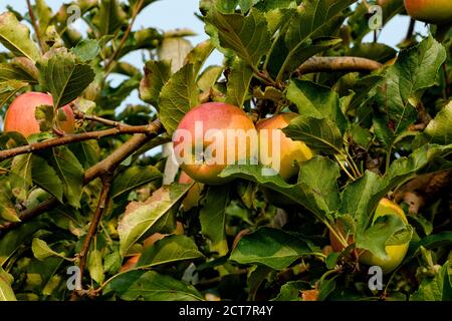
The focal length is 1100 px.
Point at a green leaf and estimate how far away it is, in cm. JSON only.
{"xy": [274, 185], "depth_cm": 90.9}
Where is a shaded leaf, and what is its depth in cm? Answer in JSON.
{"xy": [153, 287], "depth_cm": 103.6}
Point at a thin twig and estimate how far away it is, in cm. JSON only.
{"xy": [93, 226], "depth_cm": 105.5}
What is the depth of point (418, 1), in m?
1.118
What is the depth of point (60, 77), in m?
0.973
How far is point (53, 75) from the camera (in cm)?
97.2
